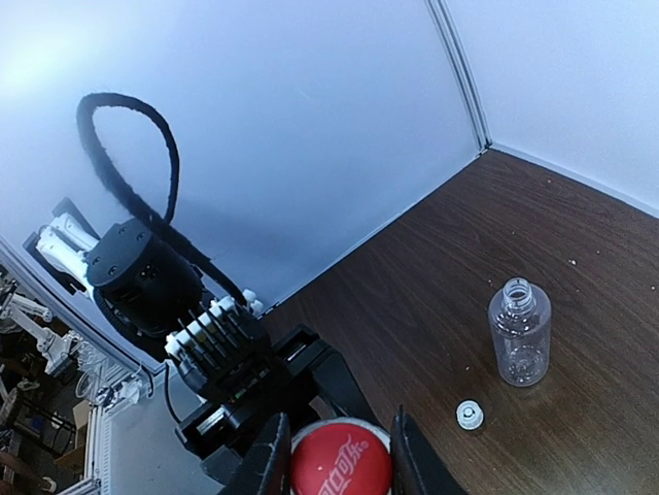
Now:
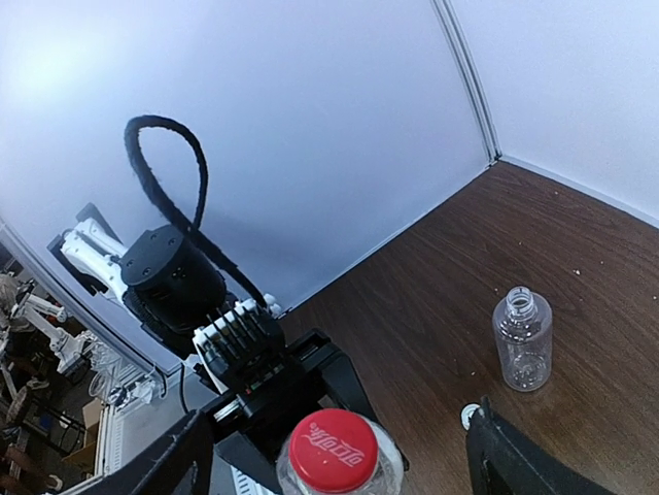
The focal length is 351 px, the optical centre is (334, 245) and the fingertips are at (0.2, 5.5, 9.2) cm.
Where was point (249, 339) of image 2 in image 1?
[229, 345]
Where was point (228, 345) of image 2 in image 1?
[204, 354]
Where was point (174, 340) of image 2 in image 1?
[148, 345]
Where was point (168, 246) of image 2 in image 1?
[136, 242]
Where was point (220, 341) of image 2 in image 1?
[196, 350]
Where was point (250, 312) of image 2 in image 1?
[228, 313]
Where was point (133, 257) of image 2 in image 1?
[99, 254]
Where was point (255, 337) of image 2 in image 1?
[237, 343]
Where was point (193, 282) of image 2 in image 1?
[164, 280]
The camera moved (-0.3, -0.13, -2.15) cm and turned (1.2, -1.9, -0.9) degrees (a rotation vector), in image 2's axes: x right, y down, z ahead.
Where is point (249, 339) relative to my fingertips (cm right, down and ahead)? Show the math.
Same point in image 1: (229, 345)
Lens distortion: too large to triangulate
Depth ~ 13.7 cm
Right of the camera ~ -3.5 cm
Down from the camera ~ 3.8 cm
Offset = (right, down, depth) - fingertips = (-3.5, 3.8, 13.7) - (0.2, 5.5, 9.2) = (-3.7, -1.7, 4.5) cm
Between the fingers? no
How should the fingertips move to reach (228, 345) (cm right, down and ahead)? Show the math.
Same point in image 1: (204, 354)
Lens distortion: too large to triangulate
Depth ~ 13.5 cm
Right of the camera ~ -4.4 cm
Down from the camera ~ 4.1 cm
Offset = (right, down, depth) - fingertips = (-4.4, 4.1, 13.5) - (0.2, 5.5, 9.2) = (-4.6, -1.4, 4.3) cm
Between the fingers? no
